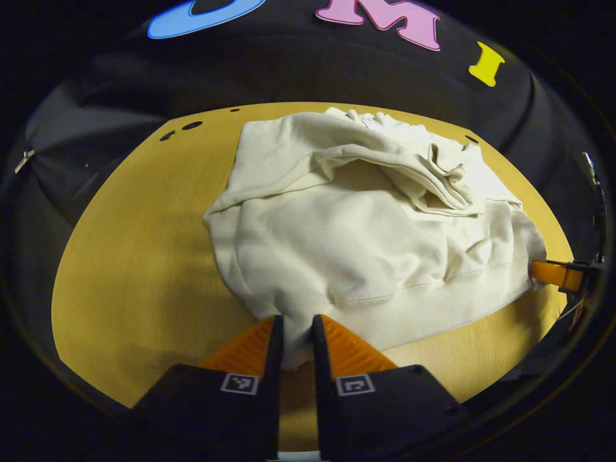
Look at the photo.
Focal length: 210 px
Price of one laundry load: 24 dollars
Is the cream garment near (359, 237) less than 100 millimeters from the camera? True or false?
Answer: False
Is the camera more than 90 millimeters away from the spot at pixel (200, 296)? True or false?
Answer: True
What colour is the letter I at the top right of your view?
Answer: The letter I is yellow.
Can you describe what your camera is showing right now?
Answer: A cream garment lies loosely folded on a light wooden surface in front of my gripper, with another orange-tipped gripper at the right and black material with colourful letters behind.
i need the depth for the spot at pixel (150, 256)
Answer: 166 millimeters
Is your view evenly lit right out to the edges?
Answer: No, the middle is well lit but the edges and corners are dark.
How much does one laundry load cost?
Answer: 24 dollars
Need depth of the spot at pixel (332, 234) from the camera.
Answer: 161 millimeters
